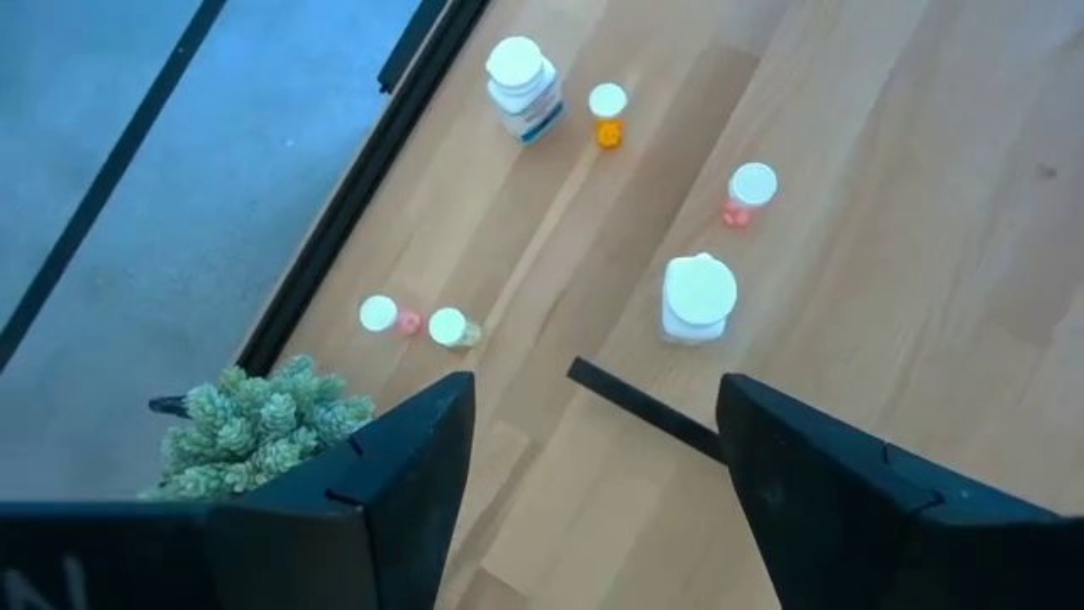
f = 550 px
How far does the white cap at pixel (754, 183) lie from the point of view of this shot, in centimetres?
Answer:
33.8 cm
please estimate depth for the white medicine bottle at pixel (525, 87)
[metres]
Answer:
0.402 m
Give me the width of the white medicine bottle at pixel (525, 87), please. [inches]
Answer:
2.1 in
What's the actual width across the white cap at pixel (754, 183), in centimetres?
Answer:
2.9 cm
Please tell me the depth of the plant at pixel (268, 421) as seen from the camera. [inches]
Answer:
13.2 in
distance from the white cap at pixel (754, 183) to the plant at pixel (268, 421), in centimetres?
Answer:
33.4 cm
